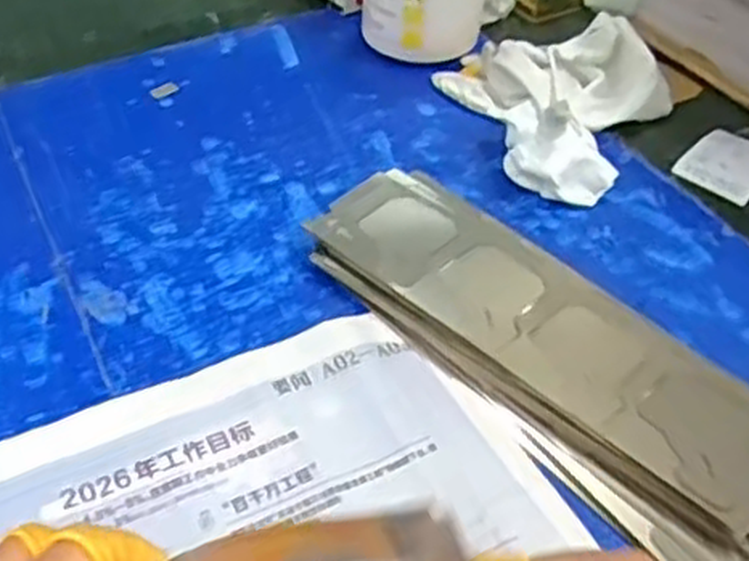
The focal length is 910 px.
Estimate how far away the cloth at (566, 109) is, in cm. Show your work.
Opposite edges: (486, 42), (607, 192)
Physical span ≈ 13.9 cm
Span in the image = √((607 - 486)² + (192 - 42)²) = 193 px
Distance = focal length × physical span / span in the image = 910 × 13.9 / 193 = 65.5 cm
